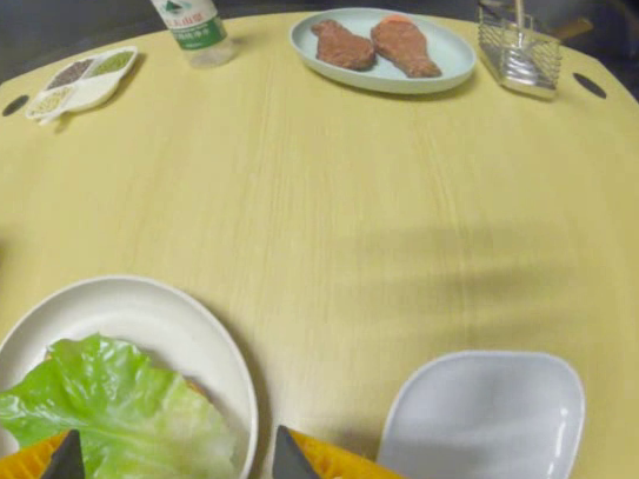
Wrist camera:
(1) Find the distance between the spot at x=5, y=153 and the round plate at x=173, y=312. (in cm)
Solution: approx. 41.3 centimeters
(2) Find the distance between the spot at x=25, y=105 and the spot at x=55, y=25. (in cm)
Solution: approx. 27.7 centimeters
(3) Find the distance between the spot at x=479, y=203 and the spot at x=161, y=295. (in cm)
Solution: approx. 25.0 centimeters
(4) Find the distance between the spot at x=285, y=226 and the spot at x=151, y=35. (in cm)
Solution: approx. 52.2 centimeters
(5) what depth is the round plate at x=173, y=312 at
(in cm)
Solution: approx. 22.9 centimeters
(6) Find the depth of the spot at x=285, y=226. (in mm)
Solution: approx. 281 millimeters
